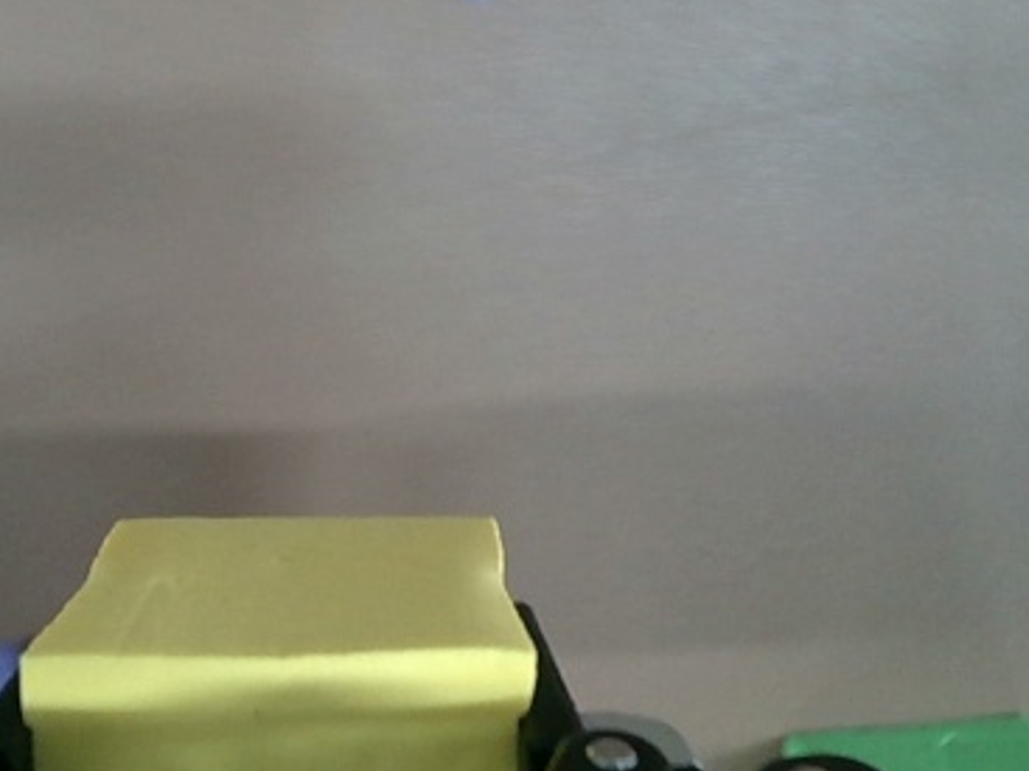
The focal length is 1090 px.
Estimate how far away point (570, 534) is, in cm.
25.7
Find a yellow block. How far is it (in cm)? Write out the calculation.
Pixel: (276, 707)
Opposite edges: (29, 721), (514, 721)
Span in pixels = 514 − 29 = 485 px
Physical span ≈ 5.6 cm
Distance from the camera = focal length × physical span / span in pixels = 1090 × 5.6 / 485 = 12.6 cm
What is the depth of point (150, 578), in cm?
15.0
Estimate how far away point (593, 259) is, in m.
0.249
